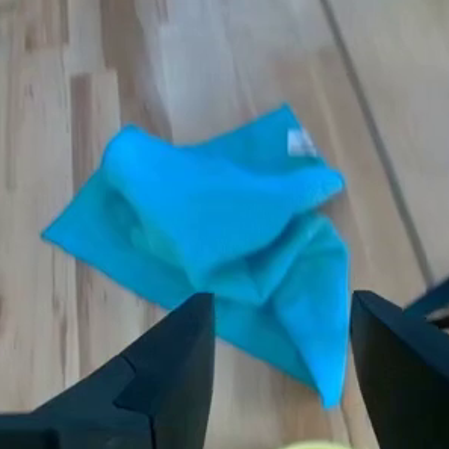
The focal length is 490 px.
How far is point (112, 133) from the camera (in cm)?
43.5
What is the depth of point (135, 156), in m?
0.37
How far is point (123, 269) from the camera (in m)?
0.38
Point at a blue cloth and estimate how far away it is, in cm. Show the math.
Position in the image: (191, 218)
Edges: (110, 140), (347, 280)
Size in the image = √((347 - 110)² + (280 - 140)²) = 275 px
Real size ≈ 20.7 cm
Distance from the camera = focal length · real size / size in the image = 490 · 20.7 / 275 = 36.9 cm
